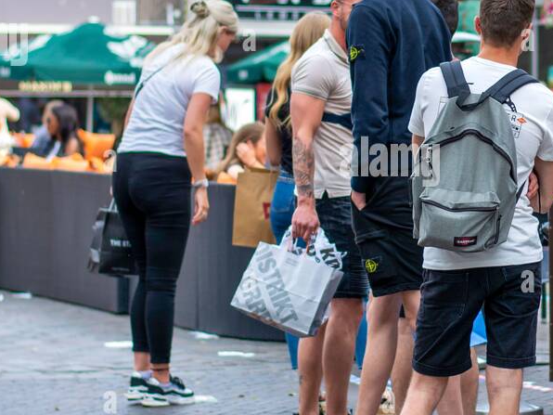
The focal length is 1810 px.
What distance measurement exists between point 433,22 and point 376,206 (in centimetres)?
72

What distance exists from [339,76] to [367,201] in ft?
2.76

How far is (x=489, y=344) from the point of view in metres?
5.75

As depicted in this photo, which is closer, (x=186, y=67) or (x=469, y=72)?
(x=469, y=72)

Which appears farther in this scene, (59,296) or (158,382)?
(59,296)

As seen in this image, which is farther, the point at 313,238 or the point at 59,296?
the point at 59,296

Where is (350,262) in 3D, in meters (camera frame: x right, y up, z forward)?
(0.29, -0.21, 7.05)

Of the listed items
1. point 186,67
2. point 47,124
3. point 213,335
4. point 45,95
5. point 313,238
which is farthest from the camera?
point 45,95

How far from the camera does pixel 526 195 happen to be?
18.9 ft

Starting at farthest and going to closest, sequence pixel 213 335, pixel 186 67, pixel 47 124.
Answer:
pixel 47 124, pixel 213 335, pixel 186 67

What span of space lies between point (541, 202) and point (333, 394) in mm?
1641

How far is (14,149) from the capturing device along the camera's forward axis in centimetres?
2061

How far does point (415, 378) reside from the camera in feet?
18.9

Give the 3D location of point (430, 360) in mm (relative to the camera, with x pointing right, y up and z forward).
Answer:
(484, -483, 5692)

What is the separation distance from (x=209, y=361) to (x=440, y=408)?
3.91 meters

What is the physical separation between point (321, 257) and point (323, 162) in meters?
0.39

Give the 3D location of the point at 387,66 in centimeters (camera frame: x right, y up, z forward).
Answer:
(39, 50, 637)

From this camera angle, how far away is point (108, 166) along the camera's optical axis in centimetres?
1364

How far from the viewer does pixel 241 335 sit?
36.9ft

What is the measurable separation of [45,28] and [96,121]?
1.96 meters

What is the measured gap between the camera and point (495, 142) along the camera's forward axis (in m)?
5.51

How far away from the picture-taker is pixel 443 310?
569 centimetres

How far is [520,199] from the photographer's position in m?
5.74
